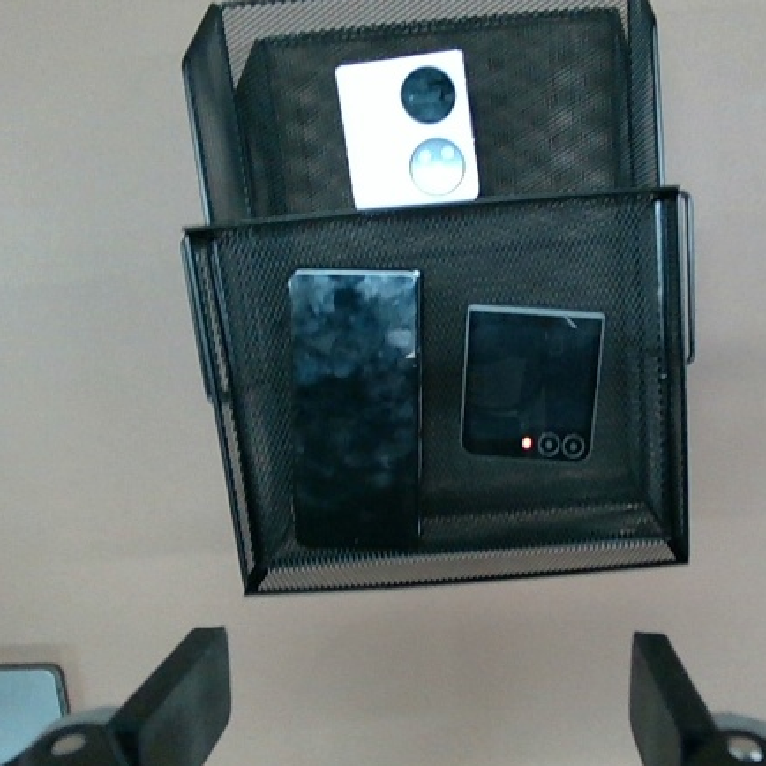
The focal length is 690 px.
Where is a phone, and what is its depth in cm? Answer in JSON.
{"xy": [357, 316], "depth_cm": 36.5}
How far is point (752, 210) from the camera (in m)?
0.485
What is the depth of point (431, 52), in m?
0.463
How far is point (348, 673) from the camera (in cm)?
55.4
